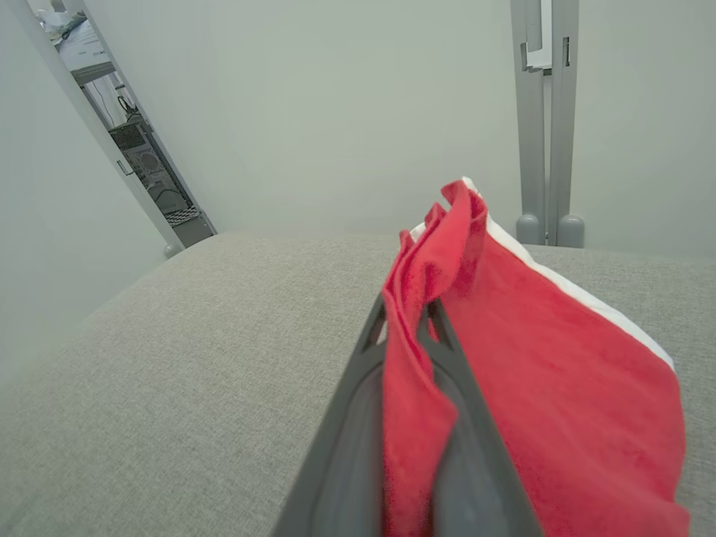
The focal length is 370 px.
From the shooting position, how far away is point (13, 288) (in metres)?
0.743

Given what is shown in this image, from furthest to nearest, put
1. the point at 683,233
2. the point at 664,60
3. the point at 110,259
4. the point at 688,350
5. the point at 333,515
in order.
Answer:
the point at 110,259 > the point at 683,233 > the point at 664,60 > the point at 688,350 > the point at 333,515

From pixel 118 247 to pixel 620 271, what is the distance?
97.7cm

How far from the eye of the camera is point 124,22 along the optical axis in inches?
33.80

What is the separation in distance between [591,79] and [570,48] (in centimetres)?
4.9

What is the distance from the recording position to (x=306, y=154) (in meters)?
0.809

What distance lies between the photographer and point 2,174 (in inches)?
28.05

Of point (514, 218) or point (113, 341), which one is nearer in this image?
point (113, 341)

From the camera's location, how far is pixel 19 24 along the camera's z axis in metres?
0.702

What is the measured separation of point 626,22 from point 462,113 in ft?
0.777

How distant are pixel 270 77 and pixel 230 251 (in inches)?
16.12

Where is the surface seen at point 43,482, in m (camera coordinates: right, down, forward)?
(-0.234, 0.159, 0.285)

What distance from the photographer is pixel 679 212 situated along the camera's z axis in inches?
18.89

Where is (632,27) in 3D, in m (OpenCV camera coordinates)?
(0.326, -0.287, 0.395)

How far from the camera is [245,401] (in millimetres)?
278

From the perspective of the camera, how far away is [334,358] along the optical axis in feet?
0.931

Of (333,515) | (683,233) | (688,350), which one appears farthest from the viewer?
(683,233)

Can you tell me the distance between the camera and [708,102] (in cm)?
39.3

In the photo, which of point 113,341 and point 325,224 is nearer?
point 113,341

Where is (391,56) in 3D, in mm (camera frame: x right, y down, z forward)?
(54, -338, 579)

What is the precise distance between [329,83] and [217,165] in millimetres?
464

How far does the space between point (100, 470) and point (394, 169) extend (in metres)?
0.605

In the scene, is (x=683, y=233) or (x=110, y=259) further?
(x=110, y=259)
